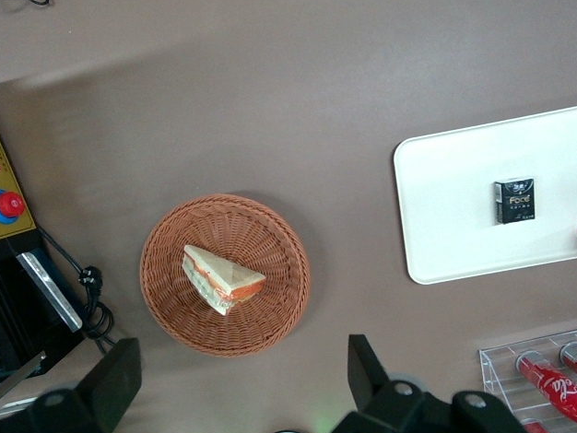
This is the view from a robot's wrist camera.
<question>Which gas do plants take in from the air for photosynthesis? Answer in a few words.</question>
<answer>Carbon dioxide</answer>
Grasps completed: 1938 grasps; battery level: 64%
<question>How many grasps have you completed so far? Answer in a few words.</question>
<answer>1938 grasps</answer>
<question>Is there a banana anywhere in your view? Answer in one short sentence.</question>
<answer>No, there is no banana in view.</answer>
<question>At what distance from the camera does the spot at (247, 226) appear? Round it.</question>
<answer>63 centimeters</answer>
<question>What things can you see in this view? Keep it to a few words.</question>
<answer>Sandwich, wicker basket, white tray, small dark box, red cans, clear container, emergency stop button, black cable</answer>
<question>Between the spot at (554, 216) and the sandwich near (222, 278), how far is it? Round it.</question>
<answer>58 centimeters</answer>
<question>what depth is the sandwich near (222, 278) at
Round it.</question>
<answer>55 centimeters</answer>
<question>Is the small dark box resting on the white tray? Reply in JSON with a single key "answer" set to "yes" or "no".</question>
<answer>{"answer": "yes"}</answer>
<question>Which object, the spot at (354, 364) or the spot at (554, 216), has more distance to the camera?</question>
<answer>the spot at (554, 216)</answer>
